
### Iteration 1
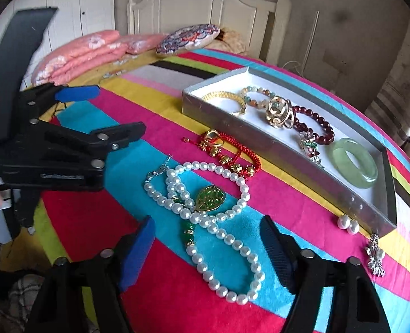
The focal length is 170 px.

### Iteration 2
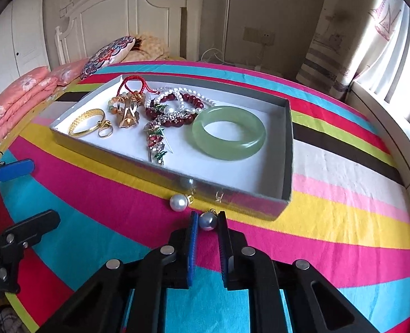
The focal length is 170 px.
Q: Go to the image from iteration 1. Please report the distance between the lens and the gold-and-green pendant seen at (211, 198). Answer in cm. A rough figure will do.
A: From the lens, the gold-and-green pendant seen at (211, 198) is about 14 cm away.
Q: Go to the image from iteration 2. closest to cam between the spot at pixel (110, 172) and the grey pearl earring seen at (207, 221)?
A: In the comparison between the spot at pixel (110, 172) and the grey pearl earring seen at (207, 221), the closer to the camera is the grey pearl earring seen at (207, 221).
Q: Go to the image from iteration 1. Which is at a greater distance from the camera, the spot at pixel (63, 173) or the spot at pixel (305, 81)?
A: Of the spot at pixel (63, 173) and the spot at pixel (305, 81), the one farther from the camera is the spot at pixel (305, 81).
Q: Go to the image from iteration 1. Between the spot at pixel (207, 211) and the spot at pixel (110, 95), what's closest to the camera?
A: Between the spot at pixel (207, 211) and the spot at pixel (110, 95), the one more in the foreground is the spot at pixel (207, 211).
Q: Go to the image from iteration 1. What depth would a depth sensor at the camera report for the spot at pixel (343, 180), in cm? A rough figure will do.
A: Judging by eye, the spot at pixel (343, 180) is 16 cm from the camera.
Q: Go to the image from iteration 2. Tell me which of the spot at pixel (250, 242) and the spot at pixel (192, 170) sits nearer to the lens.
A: Comparing the spot at pixel (250, 242) and the spot at pixel (192, 170), the smaller distance from the camera belongs to the spot at pixel (250, 242).
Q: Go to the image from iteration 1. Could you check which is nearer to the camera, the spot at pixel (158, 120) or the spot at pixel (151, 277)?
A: Of the spot at pixel (158, 120) and the spot at pixel (151, 277), the shallower in depth is the spot at pixel (151, 277).
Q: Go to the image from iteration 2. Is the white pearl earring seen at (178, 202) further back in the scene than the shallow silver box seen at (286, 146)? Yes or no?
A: no
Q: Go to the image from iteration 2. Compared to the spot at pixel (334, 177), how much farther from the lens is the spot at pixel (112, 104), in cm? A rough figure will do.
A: Seen from the camera, the spot at pixel (112, 104) lies further off than the spot at pixel (334, 177) by about 7 cm.
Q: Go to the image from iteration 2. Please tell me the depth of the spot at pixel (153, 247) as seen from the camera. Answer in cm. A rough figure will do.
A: The distance between the camera and the spot at pixel (153, 247) comes out to 11 cm.
